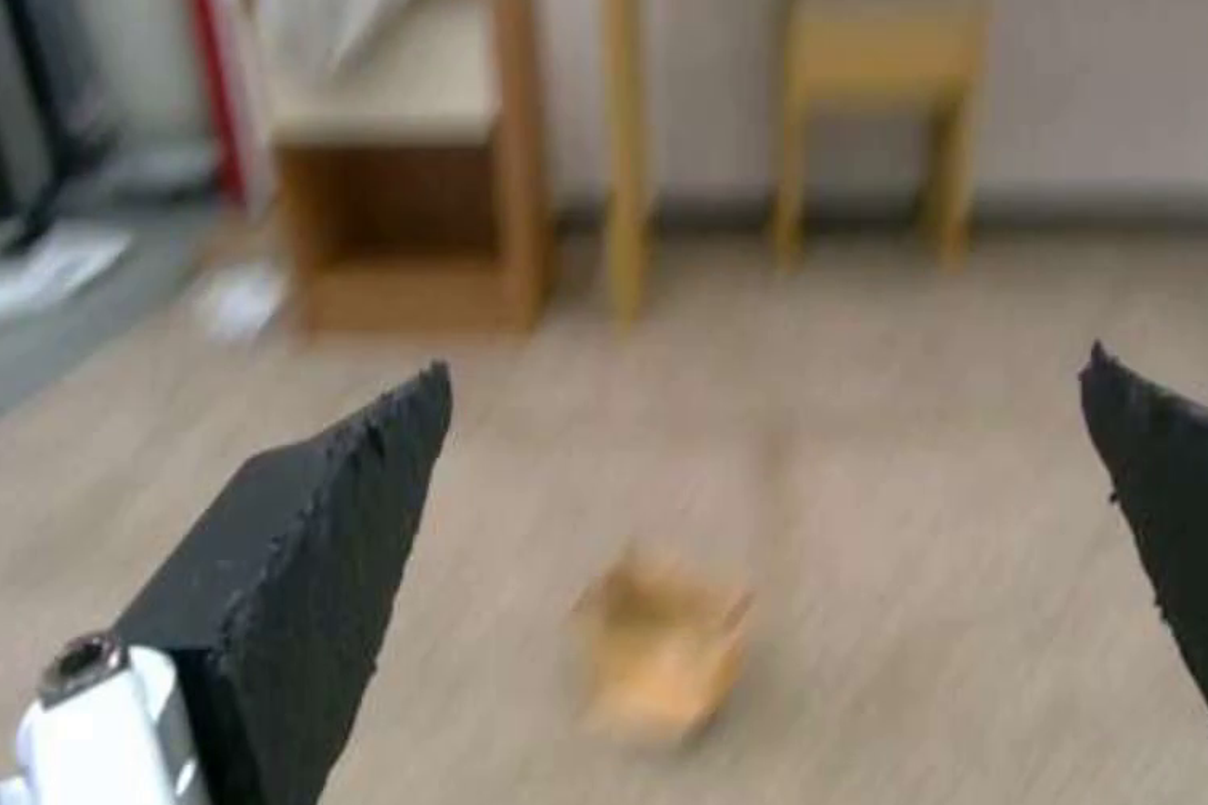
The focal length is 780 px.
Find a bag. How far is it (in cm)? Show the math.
Location: (660, 640)
Edge pixels: (576, 624), (735, 679)
Apparent size = √((735 - 576)² + (679 - 624)²) = 168 px
Actual size ≈ 15.4 cm
Depth = focal length × actual size / apparent size = 780 × 15.4 / 168 = 71.5 cm
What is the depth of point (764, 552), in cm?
88.5
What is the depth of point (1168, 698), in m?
0.72
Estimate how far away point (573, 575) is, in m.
0.86
